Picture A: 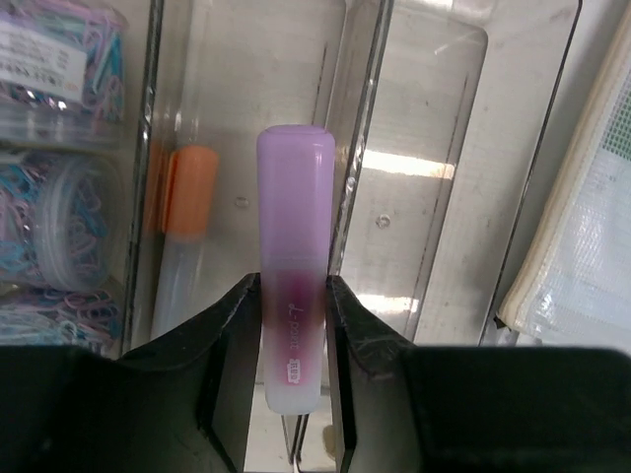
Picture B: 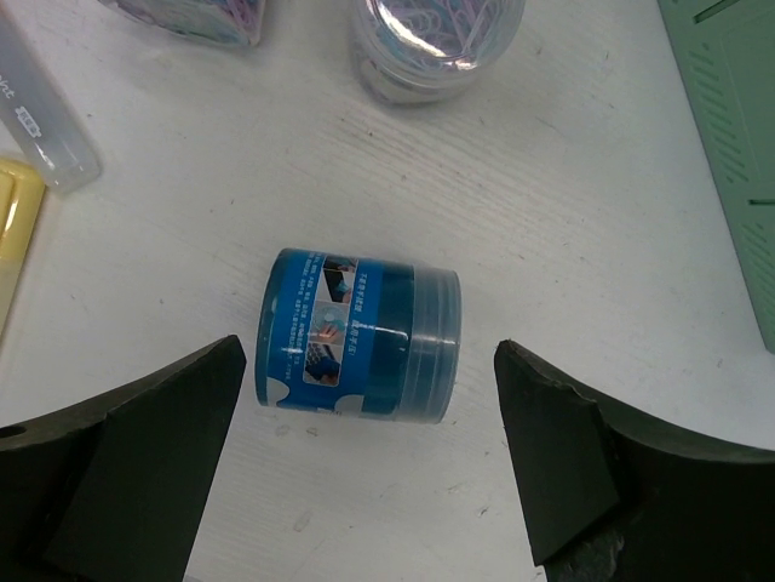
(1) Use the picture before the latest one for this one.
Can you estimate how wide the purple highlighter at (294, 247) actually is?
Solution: 2.2 cm
